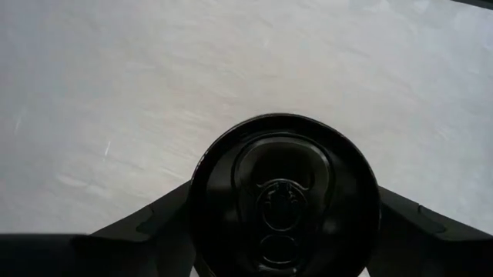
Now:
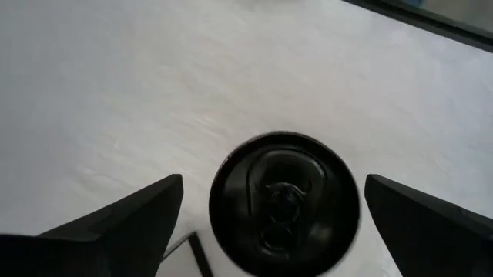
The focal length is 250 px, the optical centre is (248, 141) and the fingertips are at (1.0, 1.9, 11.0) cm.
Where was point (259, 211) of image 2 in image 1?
[252, 218]
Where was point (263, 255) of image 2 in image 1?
[260, 272]
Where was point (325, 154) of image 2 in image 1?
[327, 136]
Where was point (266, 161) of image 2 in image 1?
[254, 153]
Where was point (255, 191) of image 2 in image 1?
[244, 192]
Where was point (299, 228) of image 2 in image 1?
[305, 236]
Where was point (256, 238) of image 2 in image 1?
[252, 252]
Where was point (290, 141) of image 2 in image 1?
[281, 125]
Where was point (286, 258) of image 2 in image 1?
[291, 274]
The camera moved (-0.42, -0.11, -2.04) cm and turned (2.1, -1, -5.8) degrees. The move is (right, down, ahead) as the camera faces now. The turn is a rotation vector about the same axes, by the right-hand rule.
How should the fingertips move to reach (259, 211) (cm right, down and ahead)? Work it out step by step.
Match in image 1: (252, 218)
Lens distortion: small
Corrected for the turn = (252, 218) rotated by (-2.1, 1, 5.8) degrees = (248, 228)
Parallax in y = 228 - 211 = 17 px
Pixels from centre = 228 - 141 = 87 px
Depth = (focal length * move down - pixels from centre * move ahead) / parallax = (250 * (-0.11) - 87 * (-2.04)) / 17 = (-27.5 - (-177.48)) / 17 = 149.98 / 17 = 8.8 cm
Right of the camera = (x - centre x) * depth / focal length = (259 - 248) * 8.8 / 250 = 0.4 cm
Down from the camera = (y - centre y) * depth / focal length = (211 - 141) * 8.8 / 250 = 2.5 cm
Offset = (right, down, depth) - fingertips = (0.4, 2.5, 8.8) - (1.0, 1.9, 11.0) = (-0.6, 0.6, -2.2) cm
Between the fingers? yes
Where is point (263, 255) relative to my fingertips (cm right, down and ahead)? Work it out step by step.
Match in image 1: (260, 272)
Lens distortion: small
Corrected for the turn = (260, 272) rotated by (-2.1, 1, 5.8) degrees = (251, 285)
Parallax in y = 285 - 255 = 30 px
Pixels from centre = 285 - 141 = 144 px
Depth = (focal length * move down - pixels from centre * move ahead) / parallax = (250 * (-0.11) - 144 * (-2.04)) / 30 = (-27.5 - (-293.76)) / 30 = 266.26 / 30 = 8.9 cm
Right of the camera = (x - centre x) * depth / focal length = (263 - 248) * 8.9 / 250 = 0.5 cm
Down from the camera = (y - centre y) * depth / focal length = (255 - 141) * 8.9 / 250 = 4.1 cm
Offset = (right, down, depth) - fingertips = (0.5, 4.1, 8.9) - (1.0, 1.9, 11.0) = (-0.5, 2.2, -2.1) cm
Between the fingers? maybe
